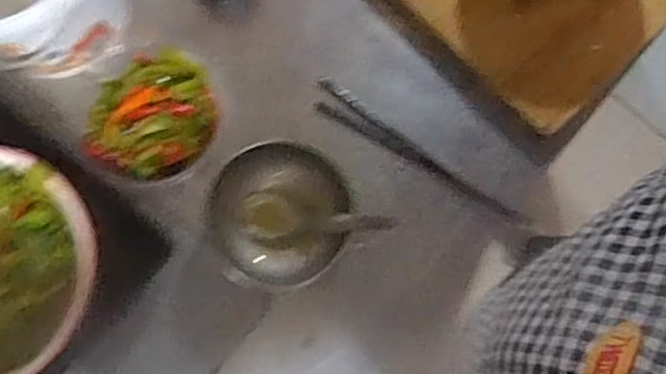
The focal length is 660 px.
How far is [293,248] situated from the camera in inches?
23.89

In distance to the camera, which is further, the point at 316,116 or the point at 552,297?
the point at 316,116

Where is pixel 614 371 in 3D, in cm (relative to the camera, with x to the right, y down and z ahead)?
(10.5, 6.9, 24.7)

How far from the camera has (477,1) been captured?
0.647 m

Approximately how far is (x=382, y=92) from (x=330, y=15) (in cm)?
9.4

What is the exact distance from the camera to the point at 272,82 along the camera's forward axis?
651 millimetres

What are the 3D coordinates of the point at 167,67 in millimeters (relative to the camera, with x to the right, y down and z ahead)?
(-152, -110, 613)

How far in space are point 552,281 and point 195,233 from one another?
356 mm

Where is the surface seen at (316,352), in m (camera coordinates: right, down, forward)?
(-0.015, 0.152, 0.614)

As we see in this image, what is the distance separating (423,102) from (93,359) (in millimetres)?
380

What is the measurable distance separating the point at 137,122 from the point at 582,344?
441 mm

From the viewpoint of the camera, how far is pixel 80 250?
526mm

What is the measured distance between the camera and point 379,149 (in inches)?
25.39

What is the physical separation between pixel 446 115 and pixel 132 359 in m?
0.365

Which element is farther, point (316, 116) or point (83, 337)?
point (316, 116)

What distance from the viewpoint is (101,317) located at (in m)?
0.581

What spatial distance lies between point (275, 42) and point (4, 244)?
30.8cm

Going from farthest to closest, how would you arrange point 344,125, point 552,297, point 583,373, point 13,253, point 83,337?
point 344,125
point 83,337
point 13,253
point 552,297
point 583,373

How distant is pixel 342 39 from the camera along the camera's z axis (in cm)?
66.1

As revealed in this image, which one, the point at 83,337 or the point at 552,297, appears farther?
the point at 83,337

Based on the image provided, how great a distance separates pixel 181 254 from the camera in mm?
599

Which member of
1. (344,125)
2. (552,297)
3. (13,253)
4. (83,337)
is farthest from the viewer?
(344,125)

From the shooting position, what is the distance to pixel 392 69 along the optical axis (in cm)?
65.5
